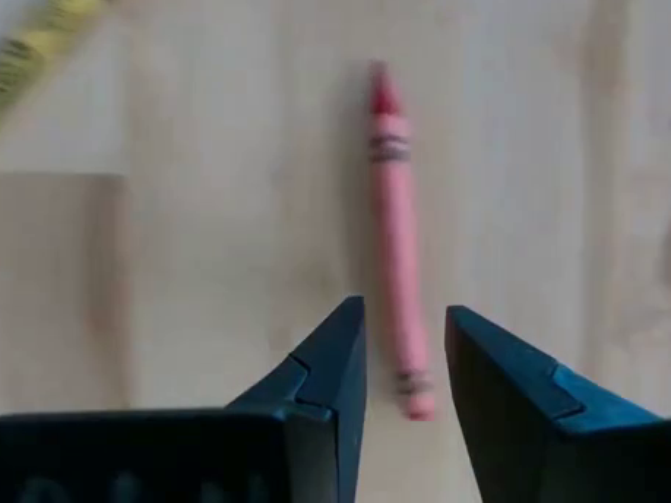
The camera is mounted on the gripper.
gripper advance to level with the red crayon at x=398, y=240 (mm) ... 23
the red crayon at x=398, y=240 offset left or right (mm) ... 4 left
